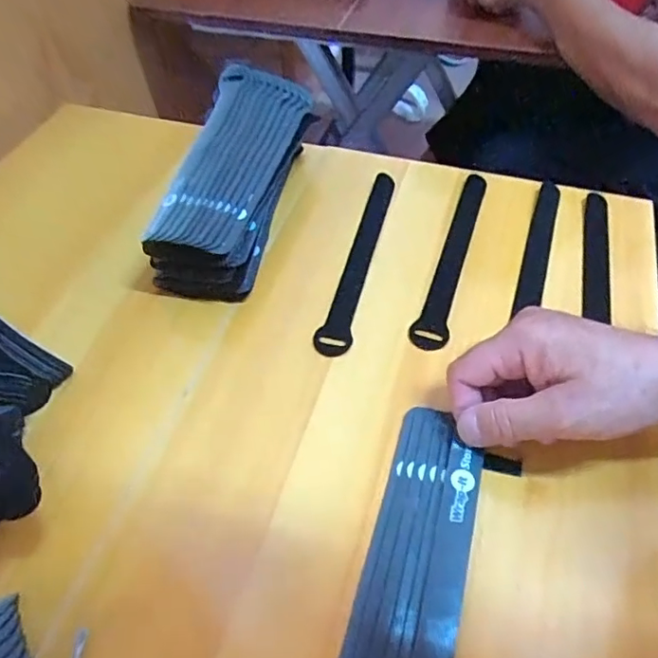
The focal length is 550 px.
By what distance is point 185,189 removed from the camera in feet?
1.340

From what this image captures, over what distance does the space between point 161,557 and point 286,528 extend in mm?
69

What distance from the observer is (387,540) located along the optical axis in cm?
30.2

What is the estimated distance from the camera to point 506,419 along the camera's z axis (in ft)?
0.984

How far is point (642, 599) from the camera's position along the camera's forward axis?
0.293 meters

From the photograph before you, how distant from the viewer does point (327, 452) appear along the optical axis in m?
0.341

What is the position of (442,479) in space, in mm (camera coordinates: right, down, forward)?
(65, 86, 317)

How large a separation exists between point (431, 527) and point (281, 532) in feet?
0.277

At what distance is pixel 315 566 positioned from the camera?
30.2 cm

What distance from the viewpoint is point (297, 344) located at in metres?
0.390

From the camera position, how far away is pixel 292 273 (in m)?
0.433

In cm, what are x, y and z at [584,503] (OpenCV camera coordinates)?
(14.7, 10.1, 31.9)

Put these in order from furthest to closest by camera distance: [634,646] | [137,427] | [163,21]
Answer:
[163,21], [137,427], [634,646]

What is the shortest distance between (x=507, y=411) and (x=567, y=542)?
0.085 metres

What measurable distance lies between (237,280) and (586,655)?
30.7 cm

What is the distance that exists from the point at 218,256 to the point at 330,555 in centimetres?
20.4

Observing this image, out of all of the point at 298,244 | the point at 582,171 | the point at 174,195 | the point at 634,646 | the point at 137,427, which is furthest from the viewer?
the point at 582,171

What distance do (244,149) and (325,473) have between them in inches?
9.90

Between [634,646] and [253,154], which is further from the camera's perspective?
[253,154]

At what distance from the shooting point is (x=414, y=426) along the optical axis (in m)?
0.342

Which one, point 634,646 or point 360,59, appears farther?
point 360,59

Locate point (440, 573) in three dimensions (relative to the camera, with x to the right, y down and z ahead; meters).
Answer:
(0.059, 0.129, 0.291)

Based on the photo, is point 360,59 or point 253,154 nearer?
point 253,154
